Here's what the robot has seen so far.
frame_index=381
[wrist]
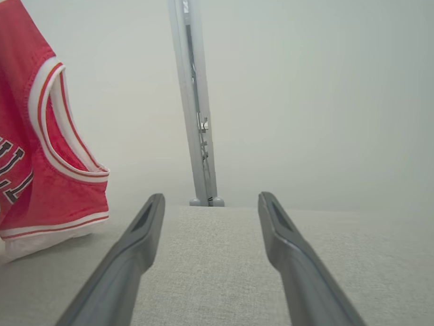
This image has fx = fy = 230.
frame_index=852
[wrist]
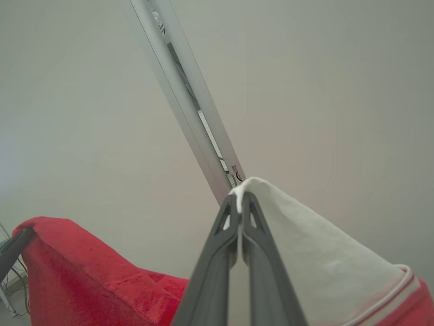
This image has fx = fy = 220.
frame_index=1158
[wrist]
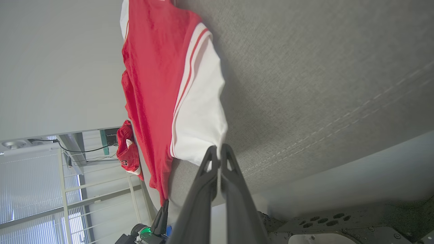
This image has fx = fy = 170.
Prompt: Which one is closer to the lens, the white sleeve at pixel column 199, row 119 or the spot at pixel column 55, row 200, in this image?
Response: The white sleeve at pixel column 199, row 119

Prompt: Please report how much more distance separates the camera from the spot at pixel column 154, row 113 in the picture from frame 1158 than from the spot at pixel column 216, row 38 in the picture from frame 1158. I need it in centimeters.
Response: 16.1cm

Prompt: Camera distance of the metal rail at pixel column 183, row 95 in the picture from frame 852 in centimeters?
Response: 37.1cm

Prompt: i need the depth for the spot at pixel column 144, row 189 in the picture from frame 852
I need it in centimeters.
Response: 48.5cm

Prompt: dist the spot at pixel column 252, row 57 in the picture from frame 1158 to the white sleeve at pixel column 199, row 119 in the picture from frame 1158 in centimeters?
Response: 6.9cm

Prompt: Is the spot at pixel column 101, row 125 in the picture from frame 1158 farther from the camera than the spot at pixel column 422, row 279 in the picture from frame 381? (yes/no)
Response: Yes

